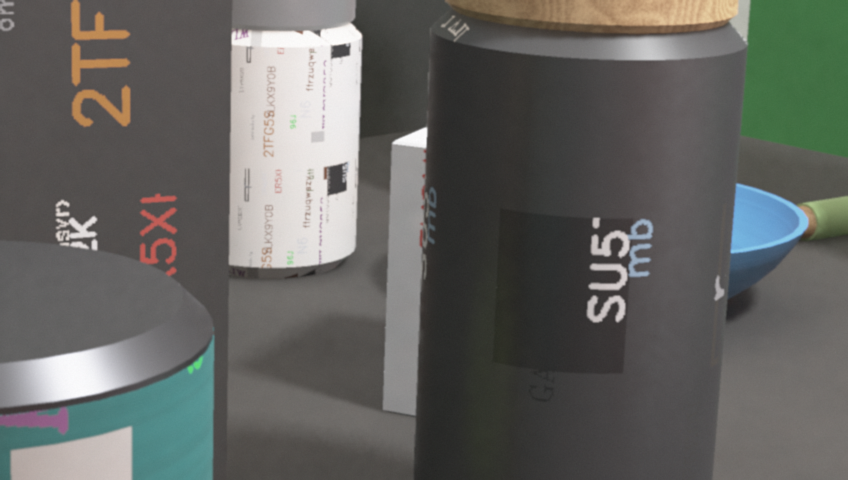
Find which of the spot at (132, 175) and the spot at (80, 326) lies farther from the camera. the spot at (132, 175)
Work out how far the jar near (293, 136) is from the camera's viewpoint. Use cm. 68.9cm
Measure the spot at (132, 175) to the jar near (293, 136), straight line. Use cm. 26.5cm
The spot at (95, 160) — depth, in cm? 42.1cm
Say the depth of the spot at (89, 17). Use cm. 41.3cm
the depth at the spot at (567, 378), in cm? 42.0cm
Does the spot at (139, 324) fall at a range of less than 20cm from the camera? Yes or no? no
